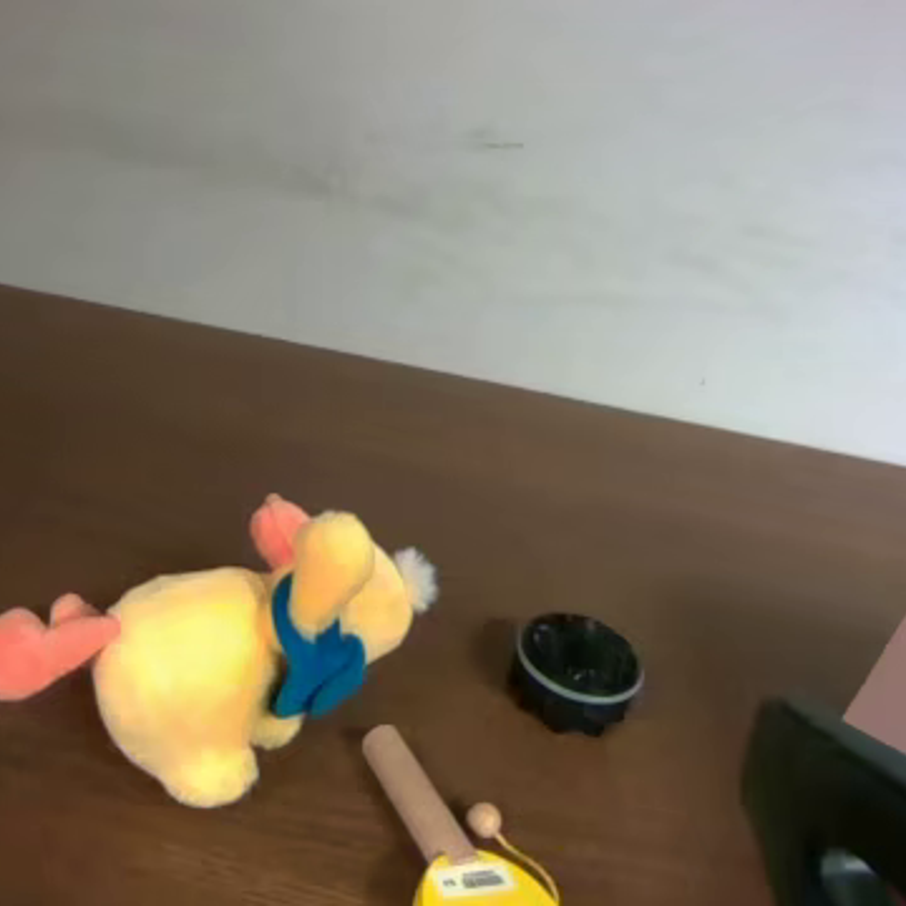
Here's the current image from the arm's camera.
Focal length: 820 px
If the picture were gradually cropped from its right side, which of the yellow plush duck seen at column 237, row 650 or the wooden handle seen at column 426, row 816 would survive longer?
the yellow plush duck

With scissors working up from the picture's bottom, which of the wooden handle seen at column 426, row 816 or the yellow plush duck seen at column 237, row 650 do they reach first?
the wooden handle

